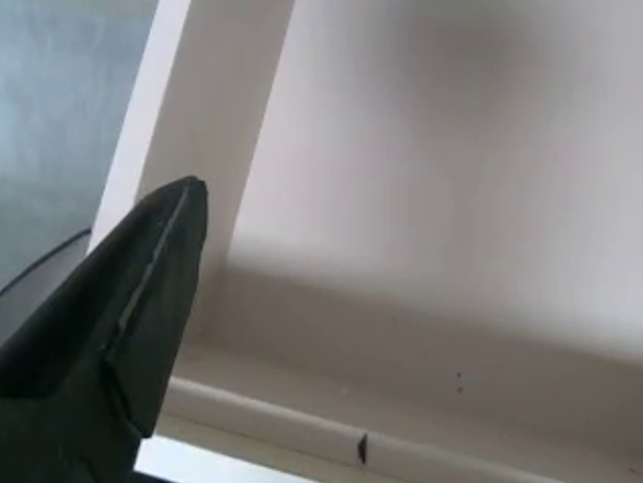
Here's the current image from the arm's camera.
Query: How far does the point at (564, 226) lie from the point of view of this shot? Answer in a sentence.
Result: Its depth is about 429mm.
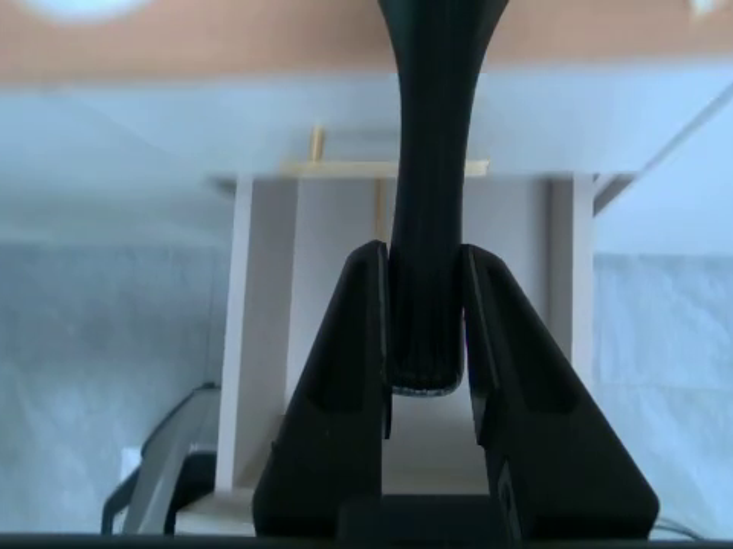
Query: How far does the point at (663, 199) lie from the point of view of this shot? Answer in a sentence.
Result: Its depth is about 472mm.
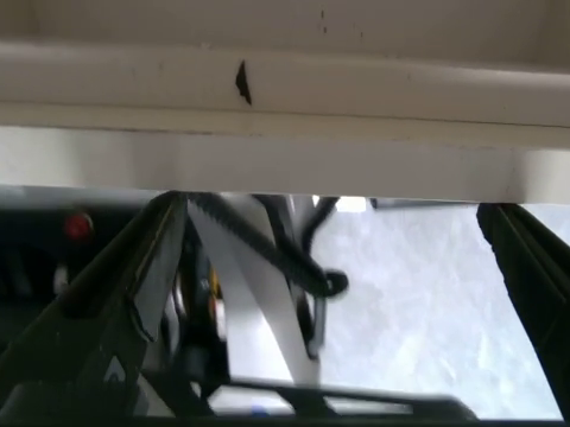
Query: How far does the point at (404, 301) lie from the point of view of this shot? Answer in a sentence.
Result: Its depth is about 870mm.
